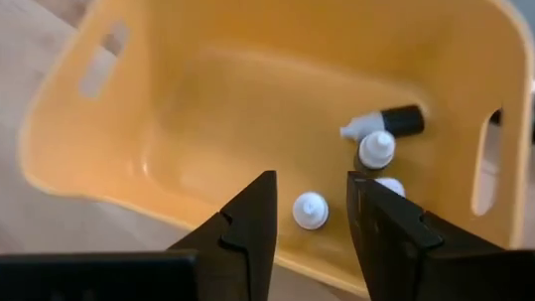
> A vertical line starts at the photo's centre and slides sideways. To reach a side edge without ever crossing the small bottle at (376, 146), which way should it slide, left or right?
Left
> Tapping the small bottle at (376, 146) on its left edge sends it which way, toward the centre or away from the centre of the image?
Away from the centre
